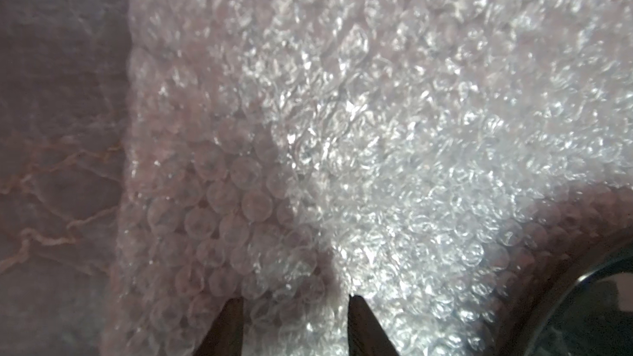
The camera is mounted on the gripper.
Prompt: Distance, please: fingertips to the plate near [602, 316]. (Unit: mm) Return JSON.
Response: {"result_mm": 136}

